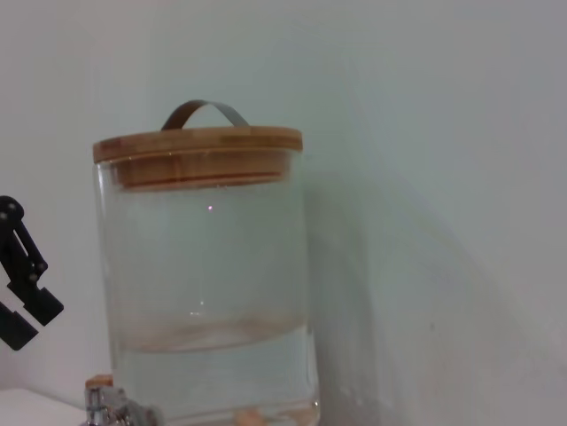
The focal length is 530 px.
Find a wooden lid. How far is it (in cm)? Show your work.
Position in the image: (174, 157)
Edge pixels: (93, 149), (301, 138)
Size in pixels = sqrt((301 - 93)**2 + (149 - 138)**2) = 208 px
Physical size ~ 14.0 cm
Depth = focal length * physical size / size in pixels = 530 * 14.0 / 208 = 35.7 cm
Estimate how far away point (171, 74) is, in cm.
58.4
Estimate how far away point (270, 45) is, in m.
0.500
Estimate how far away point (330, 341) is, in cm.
49.2
